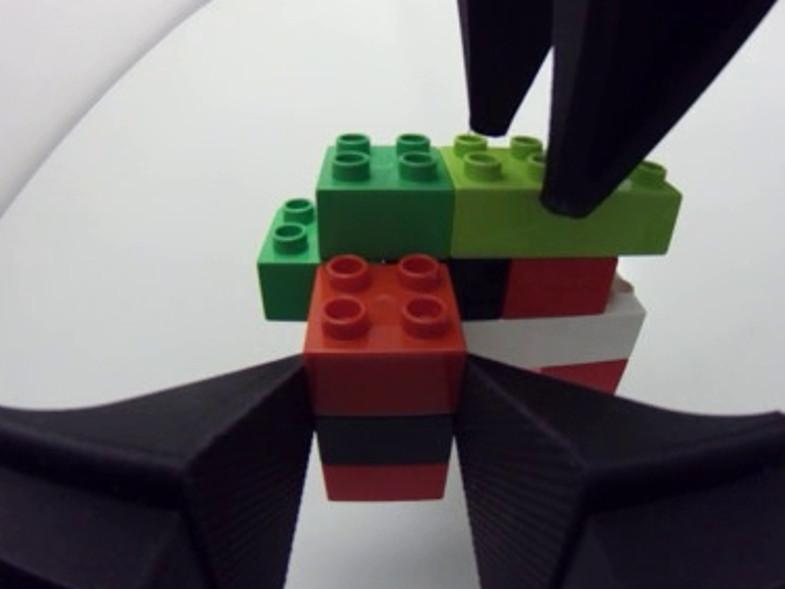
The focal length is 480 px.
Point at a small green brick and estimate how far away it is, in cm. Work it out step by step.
Location: (289, 253)
Opposite edges: (259, 260), (318, 260)
Apparent span = 318 − 259 = 59 px
Actual span ≈ 1.5 cm
Distance from the camera = focal length × actual span ÷ apparent span = 480 × 1.5 ÷ 59 = 12.2 cm
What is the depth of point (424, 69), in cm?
41.5
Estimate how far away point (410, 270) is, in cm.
10.4
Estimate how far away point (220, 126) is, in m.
0.440
